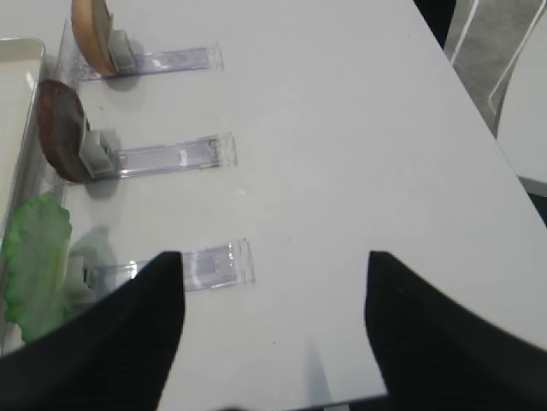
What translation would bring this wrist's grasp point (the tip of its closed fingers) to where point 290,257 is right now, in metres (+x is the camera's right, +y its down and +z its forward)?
(0.013, 0.032, 0.240)

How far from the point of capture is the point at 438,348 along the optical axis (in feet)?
0.246

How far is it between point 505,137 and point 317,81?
0.737ft

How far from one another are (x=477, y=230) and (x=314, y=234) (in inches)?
5.74

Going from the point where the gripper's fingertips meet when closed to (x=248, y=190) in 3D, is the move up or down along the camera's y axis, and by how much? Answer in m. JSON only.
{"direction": "up", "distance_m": 0.027}

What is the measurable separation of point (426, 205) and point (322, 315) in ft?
0.479

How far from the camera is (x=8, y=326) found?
0.329m

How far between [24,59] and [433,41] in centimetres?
50.2

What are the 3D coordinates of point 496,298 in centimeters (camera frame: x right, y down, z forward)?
(17.9, 8.6, 34.3)

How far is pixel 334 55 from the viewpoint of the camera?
20.18 inches

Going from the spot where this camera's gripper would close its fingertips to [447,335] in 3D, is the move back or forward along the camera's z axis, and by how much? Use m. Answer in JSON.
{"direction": "back", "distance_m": 0.047}

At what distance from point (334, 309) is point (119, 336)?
0.281 metres

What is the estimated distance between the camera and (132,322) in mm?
83

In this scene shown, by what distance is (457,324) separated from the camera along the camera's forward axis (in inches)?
3.15

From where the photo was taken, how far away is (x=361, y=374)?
0.310 metres

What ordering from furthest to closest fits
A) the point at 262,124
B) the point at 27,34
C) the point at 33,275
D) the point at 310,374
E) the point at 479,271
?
the point at 27,34 > the point at 262,124 > the point at 479,271 > the point at 310,374 > the point at 33,275

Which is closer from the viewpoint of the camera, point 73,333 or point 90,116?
point 73,333

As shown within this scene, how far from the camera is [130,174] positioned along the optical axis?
1.352ft

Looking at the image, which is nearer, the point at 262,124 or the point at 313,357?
the point at 313,357

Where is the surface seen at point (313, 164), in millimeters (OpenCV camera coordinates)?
(37, -27, 419)

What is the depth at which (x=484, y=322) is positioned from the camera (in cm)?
8.2

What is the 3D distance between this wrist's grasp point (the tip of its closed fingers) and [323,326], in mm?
225

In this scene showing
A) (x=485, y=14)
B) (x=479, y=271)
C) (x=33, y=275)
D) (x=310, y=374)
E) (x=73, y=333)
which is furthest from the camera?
(x=485, y=14)

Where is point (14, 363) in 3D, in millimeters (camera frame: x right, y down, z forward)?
(-40, 26, 65)

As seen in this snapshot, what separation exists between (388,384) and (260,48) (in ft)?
1.558

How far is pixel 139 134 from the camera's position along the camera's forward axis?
44.0cm

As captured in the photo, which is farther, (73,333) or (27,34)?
(27,34)
